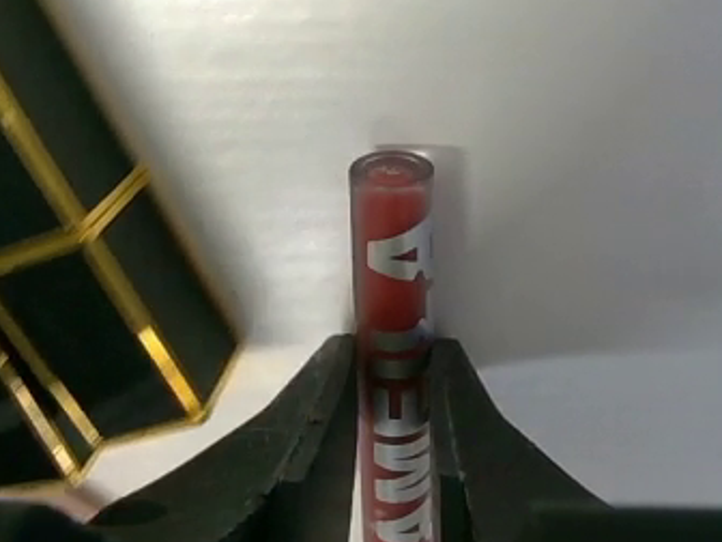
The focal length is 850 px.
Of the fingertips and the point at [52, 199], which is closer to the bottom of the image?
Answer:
The fingertips
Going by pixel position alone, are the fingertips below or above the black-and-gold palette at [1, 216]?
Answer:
Below
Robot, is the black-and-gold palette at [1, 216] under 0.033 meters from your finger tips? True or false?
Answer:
False
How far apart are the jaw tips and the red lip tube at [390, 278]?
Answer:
~0.8 inches
